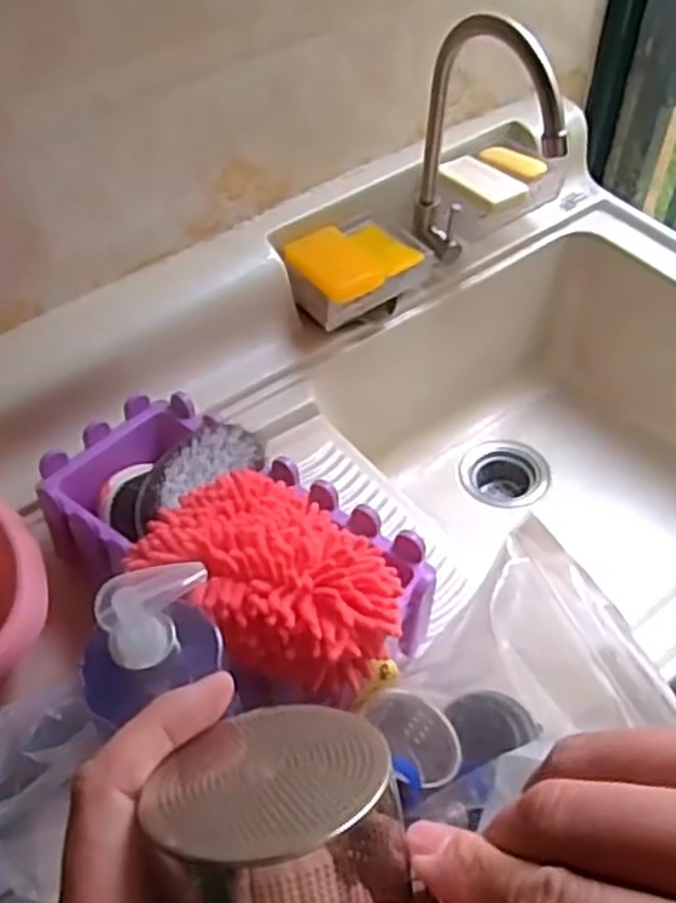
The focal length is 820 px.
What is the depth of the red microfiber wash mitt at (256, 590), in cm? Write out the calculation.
Edges: (160, 513), (361, 690)
True span ≈ 18.7 cm
Span in the image = sqrt((361 - 160)^2 + (690 - 513)^2) = 268 px
Distance = focal length * true span / span in the image = 820 * 18.7 / 268 = 57.2 cm
